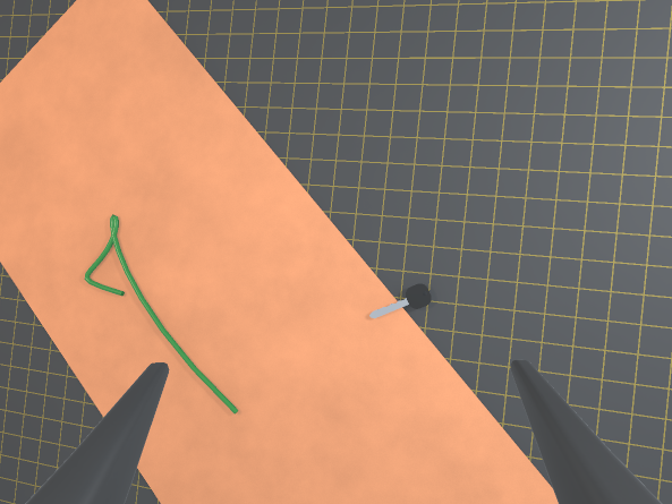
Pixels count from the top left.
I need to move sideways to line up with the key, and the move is 0.060 m right.
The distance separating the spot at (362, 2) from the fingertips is 0.362 m.
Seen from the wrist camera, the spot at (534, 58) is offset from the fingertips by 0.156 m right.
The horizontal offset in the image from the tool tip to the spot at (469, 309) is 0.106 m right.
